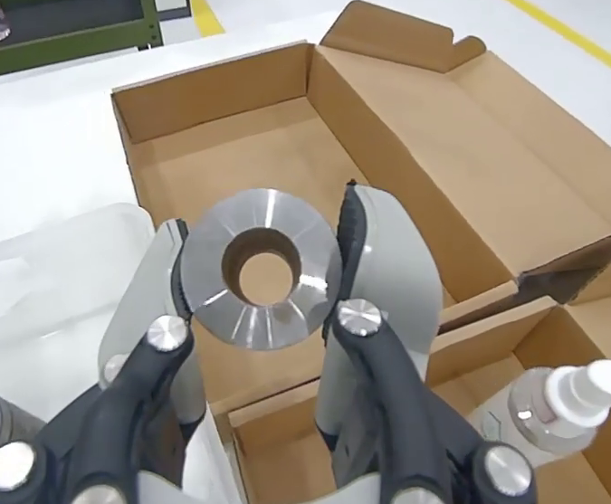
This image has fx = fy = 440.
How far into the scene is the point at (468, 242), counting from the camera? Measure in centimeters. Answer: 31.4 cm
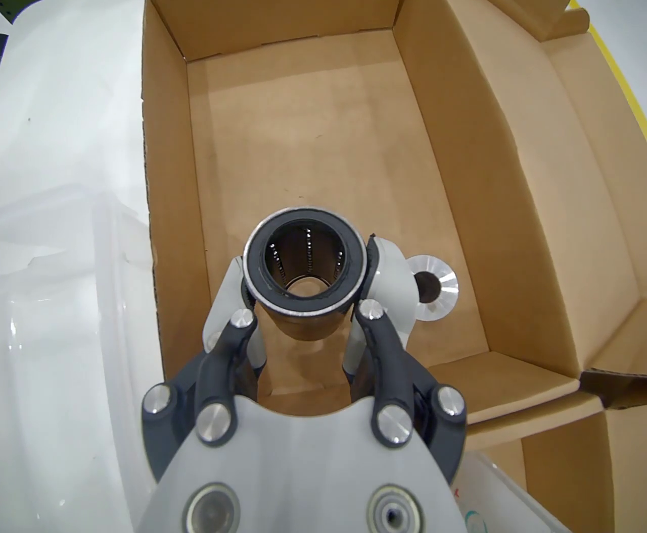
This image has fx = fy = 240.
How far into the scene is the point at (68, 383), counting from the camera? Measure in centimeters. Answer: 17.9 cm
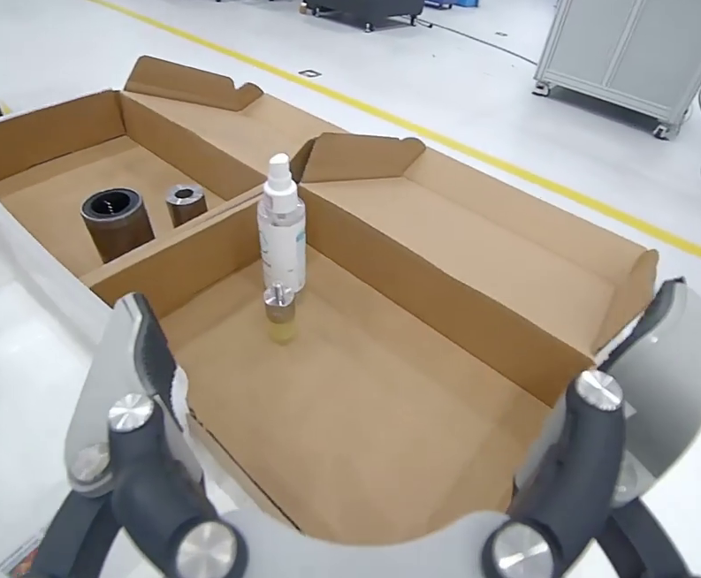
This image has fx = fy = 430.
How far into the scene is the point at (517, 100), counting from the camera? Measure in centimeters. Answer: 270.0 cm
